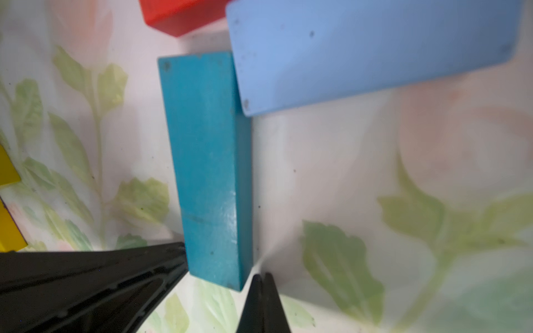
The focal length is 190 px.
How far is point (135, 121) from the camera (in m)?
0.091
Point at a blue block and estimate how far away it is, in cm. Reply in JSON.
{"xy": [210, 130], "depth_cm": 6.6}
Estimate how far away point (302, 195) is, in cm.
7.2
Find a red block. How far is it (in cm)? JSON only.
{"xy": [175, 16], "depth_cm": 5.9}
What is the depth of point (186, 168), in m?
0.075
